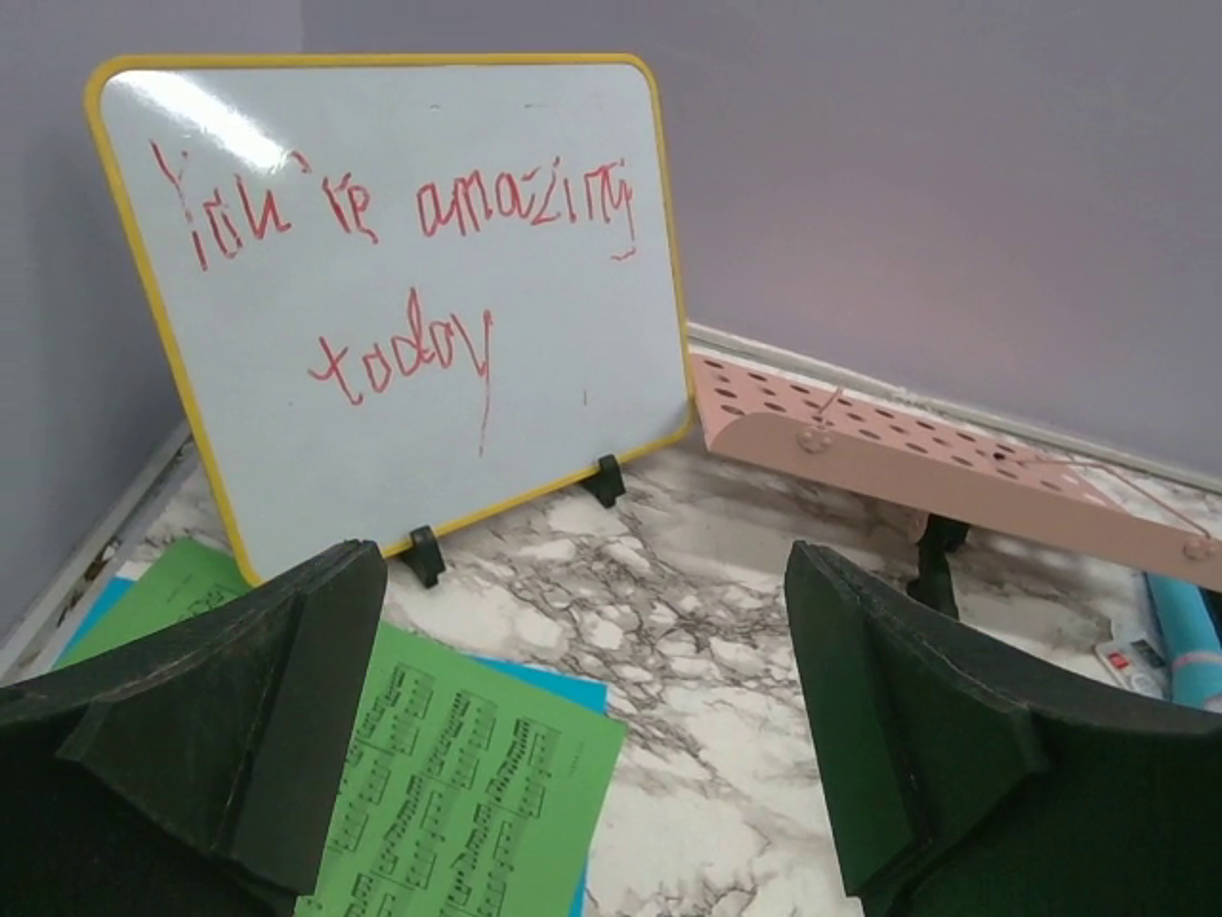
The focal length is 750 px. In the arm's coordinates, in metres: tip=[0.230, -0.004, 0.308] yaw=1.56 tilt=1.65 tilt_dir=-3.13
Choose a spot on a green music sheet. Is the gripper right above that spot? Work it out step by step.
Green music sheet: pixel (461, 784)
Spot straight below the gripper: below the picture
Error right in the picture ≈ -0.005 m
Error up in the picture ≈ 0.070 m
Picture right, in the arm's axes = (cos(yaw), sin(yaw)) = (cos(1.56), sin(1.56)) = (0.011, 1.000)
Picture up, in the arm's axes = (-sin(yaw), cos(yaw)) = (-1.000, 0.011)
Move = error right · picture right + error up · picture up = -0.005 · (0.011, 1.000) + 0.070 · (-1.000, 0.011) = (-0.070, -0.004) m
Goal = tip + move = (0.230, -0.004) + (-0.070, -0.004) = (0.160, -0.008) m
Length of the move = √((-0.070)² + (-0.004)²) = 0.070 m
Lined up (within 0.02 m)? 0.070 ≥ 0.02, so no
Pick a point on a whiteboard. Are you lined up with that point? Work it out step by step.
Whiteboard: pixel (384, 287)
Spot straight below the gripper: below the picture
Error right in the picture ≈ -0.095 m
Error up in the picture ≈ 0.286 m
Picture right, in the arm's axes = (cos(yaw), sin(yaw)) = (cos(1.56), sin(1.56)) = (0.011, 1.000)
Picture up, in the arm's axes = (-sin(yaw), cos(yaw)) = (-1.000, 0.011)
Move = error right · picture right + error up · picture up = -0.095 · (0.011, 1.000) + 0.286 · (-1.000, 0.011) = (-0.287, -0.092) m
Goal = tip + move = (0.230, -0.004) + (-0.287, -0.092) = (-0.057, -0.096) m
Length of the move = √((-0.287)² + (-0.092)²) = 0.301 m
Lined up (within 0.02 m)? 0.301 ≥ 0.02, so no
